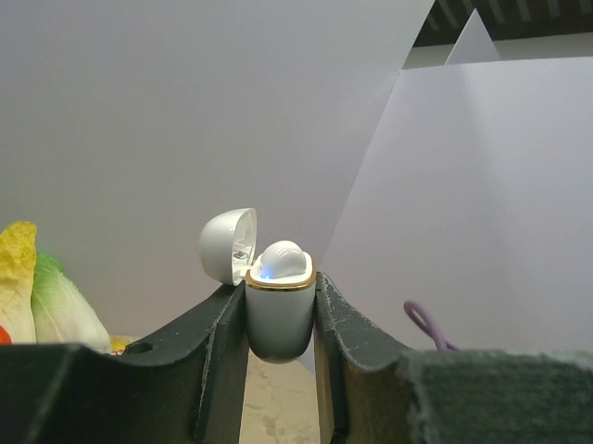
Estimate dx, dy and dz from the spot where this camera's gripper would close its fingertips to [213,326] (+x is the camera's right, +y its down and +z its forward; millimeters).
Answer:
(-14, 1, -59)

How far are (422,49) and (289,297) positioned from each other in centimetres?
374.3

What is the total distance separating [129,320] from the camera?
0.74 meters

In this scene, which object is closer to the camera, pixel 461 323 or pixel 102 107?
pixel 102 107

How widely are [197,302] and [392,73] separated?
837 mm

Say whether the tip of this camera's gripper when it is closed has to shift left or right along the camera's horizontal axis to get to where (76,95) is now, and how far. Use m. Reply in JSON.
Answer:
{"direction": "left", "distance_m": 0.355}

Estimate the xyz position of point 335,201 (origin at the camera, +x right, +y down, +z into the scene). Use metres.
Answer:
(0.098, -0.070, 1.061)

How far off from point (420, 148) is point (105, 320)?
2.786 feet

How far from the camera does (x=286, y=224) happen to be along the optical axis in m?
0.96

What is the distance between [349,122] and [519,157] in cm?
42.9

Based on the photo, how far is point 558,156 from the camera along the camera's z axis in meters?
0.74

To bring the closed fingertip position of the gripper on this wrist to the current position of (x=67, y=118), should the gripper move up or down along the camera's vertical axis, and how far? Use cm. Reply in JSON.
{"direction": "up", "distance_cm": 19.6}

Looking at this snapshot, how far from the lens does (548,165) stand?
0.75 m

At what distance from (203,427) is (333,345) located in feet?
0.10

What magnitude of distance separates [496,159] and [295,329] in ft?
2.83

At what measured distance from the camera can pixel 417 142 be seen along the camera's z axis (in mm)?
976

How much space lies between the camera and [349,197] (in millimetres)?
1089

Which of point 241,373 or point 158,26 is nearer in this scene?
point 241,373

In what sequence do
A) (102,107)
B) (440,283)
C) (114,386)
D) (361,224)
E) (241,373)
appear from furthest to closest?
1. (361,224)
2. (440,283)
3. (102,107)
4. (241,373)
5. (114,386)

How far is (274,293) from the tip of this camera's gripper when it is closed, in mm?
40

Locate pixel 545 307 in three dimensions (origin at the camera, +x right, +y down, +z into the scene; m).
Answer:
(0.473, 0.161, 0.696)

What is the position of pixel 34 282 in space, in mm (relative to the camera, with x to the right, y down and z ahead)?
(-377, 81, 502)

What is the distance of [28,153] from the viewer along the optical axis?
1.829 feet

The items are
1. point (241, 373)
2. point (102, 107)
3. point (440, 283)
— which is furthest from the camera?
point (440, 283)

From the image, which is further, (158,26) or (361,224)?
(361,224)

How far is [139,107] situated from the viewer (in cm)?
64.0

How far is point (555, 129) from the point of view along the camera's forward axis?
75.7 cm
